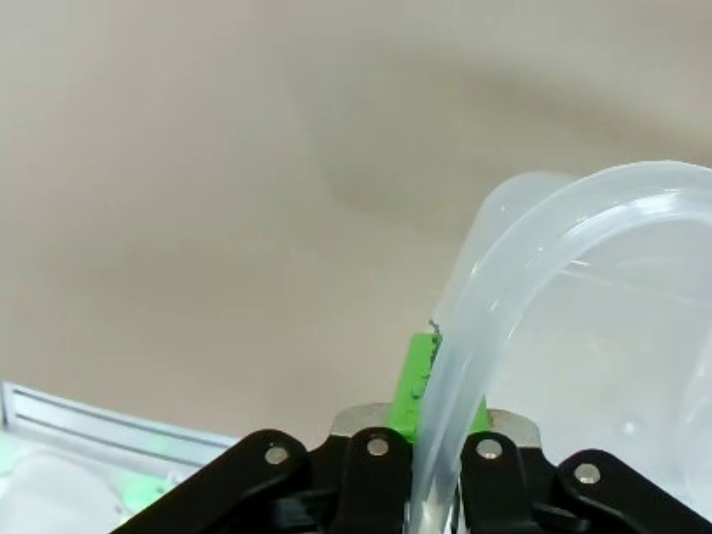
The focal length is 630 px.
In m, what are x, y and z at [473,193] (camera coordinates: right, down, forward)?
(0.062, -0.039, 0.331)

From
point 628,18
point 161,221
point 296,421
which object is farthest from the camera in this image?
point 296,421

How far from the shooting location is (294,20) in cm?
30.2

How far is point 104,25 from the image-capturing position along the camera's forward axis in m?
0.304

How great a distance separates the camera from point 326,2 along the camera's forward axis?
29.8cm

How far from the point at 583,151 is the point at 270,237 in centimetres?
17.6

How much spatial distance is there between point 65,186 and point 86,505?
0.366 metres

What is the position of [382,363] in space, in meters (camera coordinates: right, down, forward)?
(0.015, 0.057, 0.372)

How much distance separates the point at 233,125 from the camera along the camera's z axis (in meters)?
0.322

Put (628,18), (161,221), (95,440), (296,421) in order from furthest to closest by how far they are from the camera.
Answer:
(95,440) → (296,421) → (161,221) → (628,18)

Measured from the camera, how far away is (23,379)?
1.276 feet

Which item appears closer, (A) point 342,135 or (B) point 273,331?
(A) point 342,135

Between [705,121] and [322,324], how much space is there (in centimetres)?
24.9

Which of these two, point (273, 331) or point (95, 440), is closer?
point (273, 331)

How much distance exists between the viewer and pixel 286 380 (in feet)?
1.243

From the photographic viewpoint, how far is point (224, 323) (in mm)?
365

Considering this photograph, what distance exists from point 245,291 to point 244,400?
74mm

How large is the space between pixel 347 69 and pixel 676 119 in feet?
0.600

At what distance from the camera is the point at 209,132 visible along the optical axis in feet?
1.062

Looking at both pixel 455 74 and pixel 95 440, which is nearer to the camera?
pixel 455 74

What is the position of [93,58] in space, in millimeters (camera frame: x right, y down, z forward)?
(-144, -110, 311)

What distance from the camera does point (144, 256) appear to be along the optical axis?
351 mm

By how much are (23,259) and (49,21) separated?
0.144 metres
